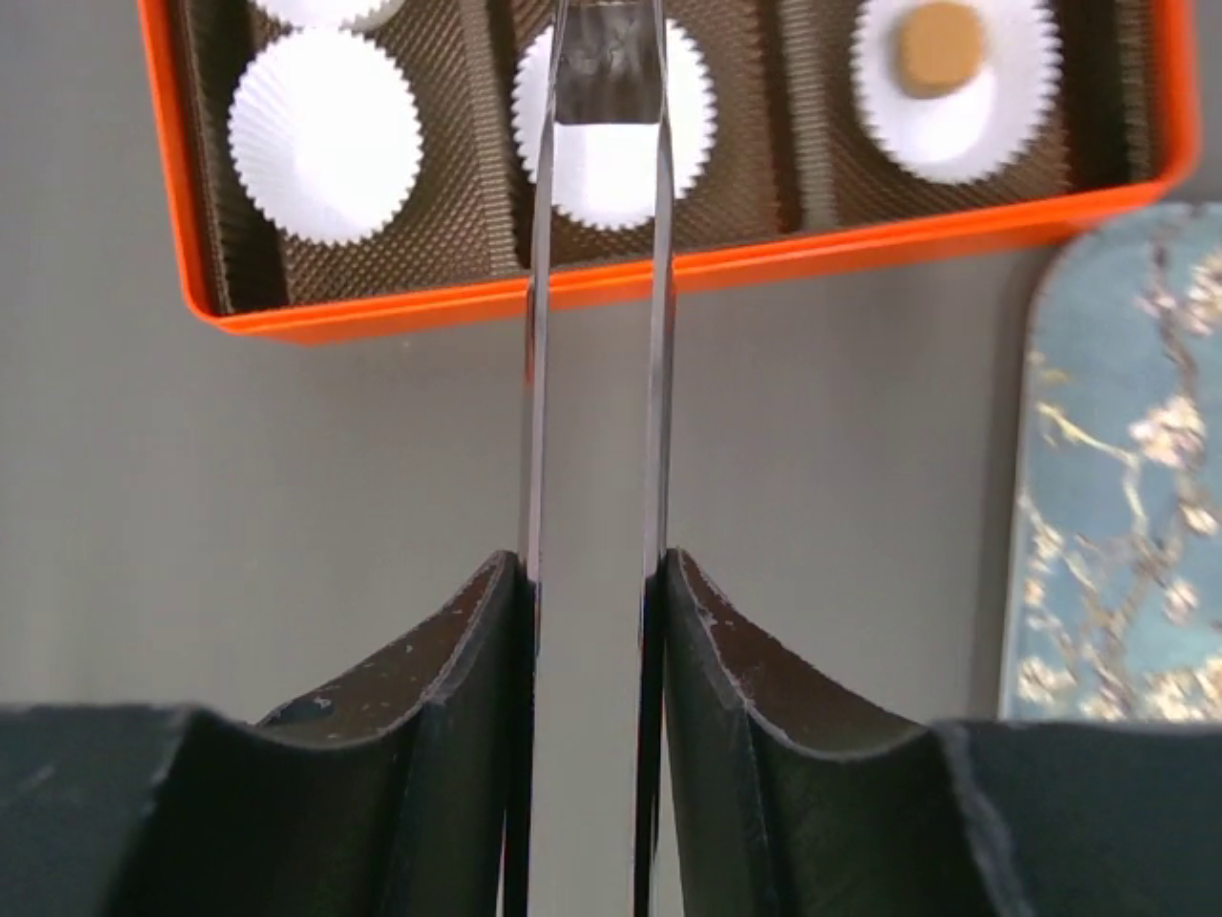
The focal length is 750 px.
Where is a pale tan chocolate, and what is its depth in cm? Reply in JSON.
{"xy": [940, 37], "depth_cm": 25.6}
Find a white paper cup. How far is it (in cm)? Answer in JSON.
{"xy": [325, 123], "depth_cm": 26.8}
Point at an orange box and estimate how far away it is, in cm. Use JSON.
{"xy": [1058, 218], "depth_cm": 23.0}
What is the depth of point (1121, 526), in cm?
27.5
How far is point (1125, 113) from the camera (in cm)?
23.4
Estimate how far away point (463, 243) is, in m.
0.288
